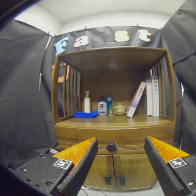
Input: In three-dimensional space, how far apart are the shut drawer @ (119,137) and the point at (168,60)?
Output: approximately 441 millimetres
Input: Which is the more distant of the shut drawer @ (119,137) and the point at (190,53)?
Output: the point at (190,53)
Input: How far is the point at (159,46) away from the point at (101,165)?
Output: approximately 1609 millimetres
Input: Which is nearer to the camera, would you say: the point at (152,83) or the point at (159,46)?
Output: the point at (152,83)
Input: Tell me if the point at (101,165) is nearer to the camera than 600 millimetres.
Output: yes
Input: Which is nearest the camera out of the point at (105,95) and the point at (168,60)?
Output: the point at (168,60)
